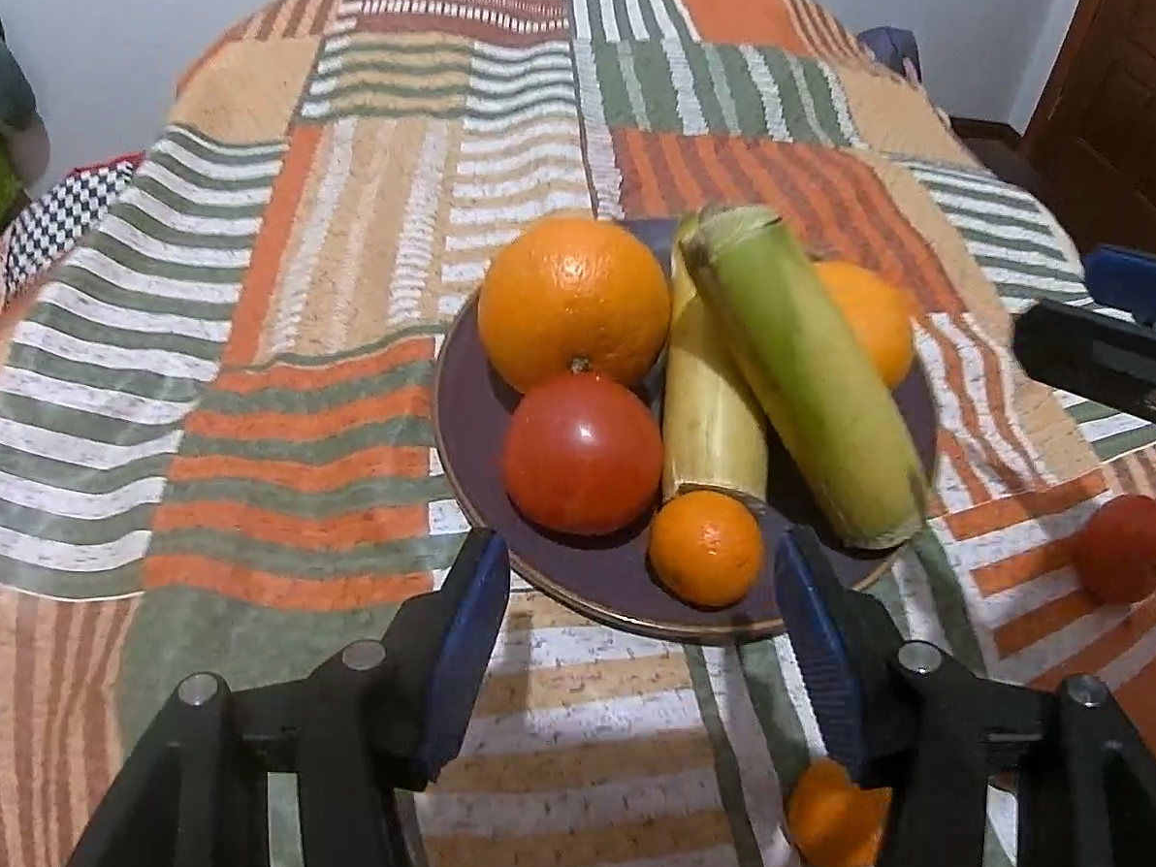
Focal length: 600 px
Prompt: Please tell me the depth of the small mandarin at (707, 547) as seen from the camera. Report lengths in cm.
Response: About 16 centimetres.

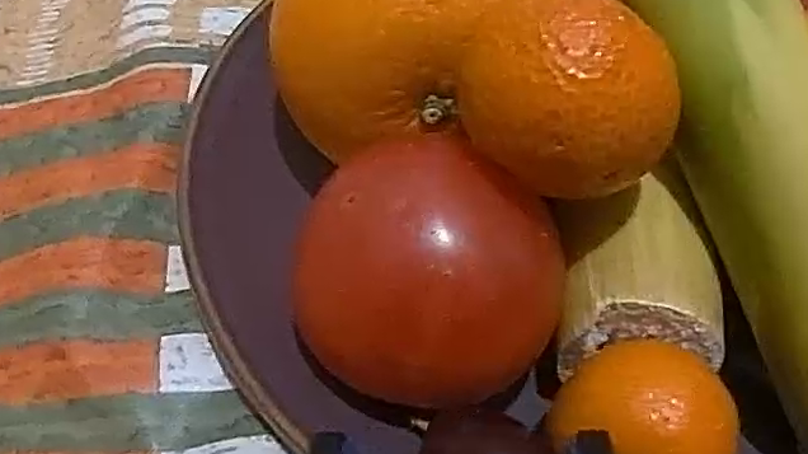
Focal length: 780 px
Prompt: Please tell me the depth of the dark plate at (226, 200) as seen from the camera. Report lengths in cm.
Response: About 16 centimetres.

